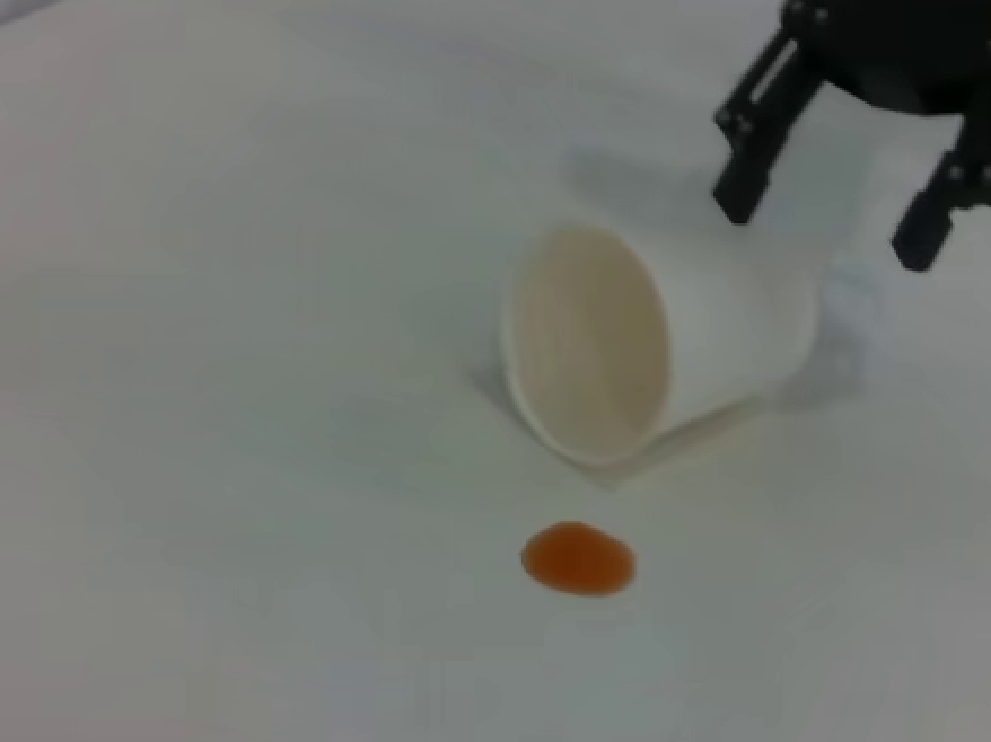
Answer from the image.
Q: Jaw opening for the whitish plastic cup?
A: 6.1 centimeters
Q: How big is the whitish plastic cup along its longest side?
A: 9.6 centimeters
